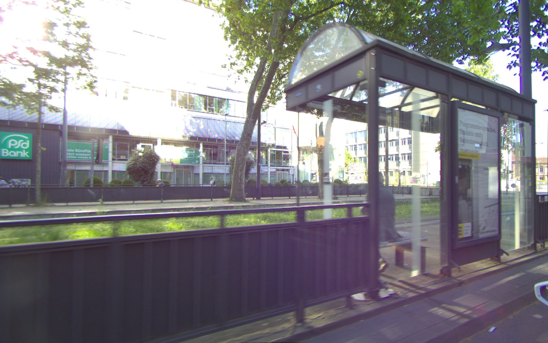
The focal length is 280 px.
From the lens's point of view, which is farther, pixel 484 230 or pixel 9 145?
pixel 9 145

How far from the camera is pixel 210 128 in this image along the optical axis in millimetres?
39684

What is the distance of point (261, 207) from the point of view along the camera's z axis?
1316cm

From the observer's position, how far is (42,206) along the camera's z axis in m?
11.5

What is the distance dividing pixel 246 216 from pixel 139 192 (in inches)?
323

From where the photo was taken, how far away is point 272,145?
4557 centimetres

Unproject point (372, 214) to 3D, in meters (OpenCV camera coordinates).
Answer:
(1.02, 0.42, 2.98)

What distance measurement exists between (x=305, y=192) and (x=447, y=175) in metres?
17.2

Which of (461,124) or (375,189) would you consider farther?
(461,124)

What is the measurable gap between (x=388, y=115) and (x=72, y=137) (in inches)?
1483

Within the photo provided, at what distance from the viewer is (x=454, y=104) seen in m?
3.67

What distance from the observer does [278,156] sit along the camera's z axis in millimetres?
52765

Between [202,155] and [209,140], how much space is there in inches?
99.8

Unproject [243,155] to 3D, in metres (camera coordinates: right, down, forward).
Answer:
(-1.74, -0.91, 15.01)

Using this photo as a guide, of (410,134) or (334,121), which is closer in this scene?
(410,134)

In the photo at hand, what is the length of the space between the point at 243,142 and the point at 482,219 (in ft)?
40.0

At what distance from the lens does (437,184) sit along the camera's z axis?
149 inches

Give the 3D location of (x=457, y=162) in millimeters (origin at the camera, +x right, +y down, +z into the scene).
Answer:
(2404, -141, 3714)

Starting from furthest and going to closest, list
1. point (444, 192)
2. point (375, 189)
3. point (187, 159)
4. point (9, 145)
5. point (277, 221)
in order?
1. point (187, 159)
2. point (9, 145)
3. point (277, 221)
4. point (444, 192)
5. point (375, 189)

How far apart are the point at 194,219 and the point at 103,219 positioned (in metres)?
3.24

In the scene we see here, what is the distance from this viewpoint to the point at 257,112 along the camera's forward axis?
15.4 metres

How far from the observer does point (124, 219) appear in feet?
31.1

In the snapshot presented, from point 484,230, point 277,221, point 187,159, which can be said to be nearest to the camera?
point 484,230
